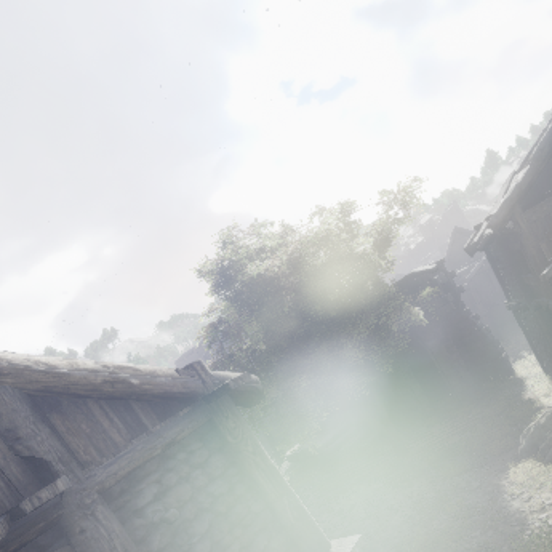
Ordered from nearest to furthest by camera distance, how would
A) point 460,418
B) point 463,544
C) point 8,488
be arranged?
point 8,488
point 463,544
point 460,418

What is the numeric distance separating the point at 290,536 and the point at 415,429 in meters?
17.5

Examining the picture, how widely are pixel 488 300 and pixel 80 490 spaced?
1398 inches

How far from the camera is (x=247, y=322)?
16360 mm

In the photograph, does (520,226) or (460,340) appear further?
(460,340)

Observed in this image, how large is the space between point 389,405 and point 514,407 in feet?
26.4

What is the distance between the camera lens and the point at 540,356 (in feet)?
63.4

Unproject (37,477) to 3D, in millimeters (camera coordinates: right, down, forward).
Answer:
(-2448, 2131, 5494)

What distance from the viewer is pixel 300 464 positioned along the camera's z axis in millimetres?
26611

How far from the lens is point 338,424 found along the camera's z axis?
2714 cm

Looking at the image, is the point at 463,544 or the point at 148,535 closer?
the point at 148,535

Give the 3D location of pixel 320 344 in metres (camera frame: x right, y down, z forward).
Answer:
(1.63, 2.47, 17.64)

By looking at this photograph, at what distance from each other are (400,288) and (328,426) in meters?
9.91

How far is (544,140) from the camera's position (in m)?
15.2

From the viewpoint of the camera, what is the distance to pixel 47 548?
5183 millimetres

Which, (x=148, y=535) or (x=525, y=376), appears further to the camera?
(x=525, y=376)

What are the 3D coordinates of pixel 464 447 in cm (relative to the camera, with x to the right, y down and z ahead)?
(674, 613, 1704)

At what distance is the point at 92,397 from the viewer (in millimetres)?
6370

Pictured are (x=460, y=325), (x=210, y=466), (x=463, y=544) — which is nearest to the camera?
(x=210, y=466)

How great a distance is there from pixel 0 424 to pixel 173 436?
1959 millimetres

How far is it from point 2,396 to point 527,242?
1458 centimetres

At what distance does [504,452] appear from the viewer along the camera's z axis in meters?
15.2

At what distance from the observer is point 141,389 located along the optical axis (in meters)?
6.70
